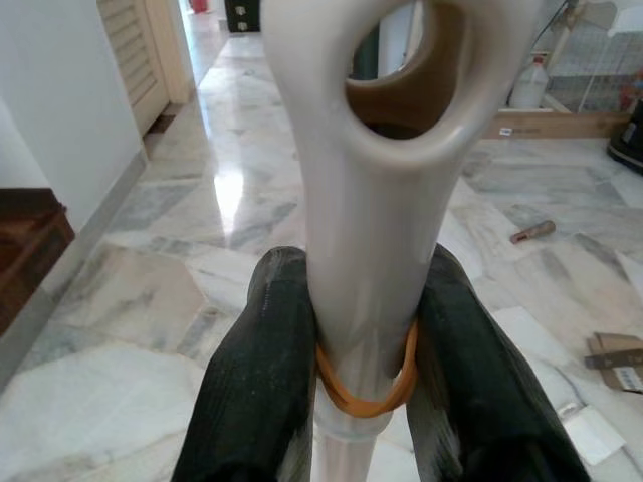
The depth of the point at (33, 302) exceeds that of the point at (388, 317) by 95.7 cm.
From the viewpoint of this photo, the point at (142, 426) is 86.7 cm away.
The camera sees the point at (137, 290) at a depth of 115.8 cm.
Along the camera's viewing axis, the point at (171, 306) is 111.1 cm out.
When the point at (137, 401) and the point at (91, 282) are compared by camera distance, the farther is the point at (91, 282).
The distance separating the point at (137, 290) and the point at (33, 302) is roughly 23.9 cm.
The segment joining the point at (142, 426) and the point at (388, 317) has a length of 97.2 cm.
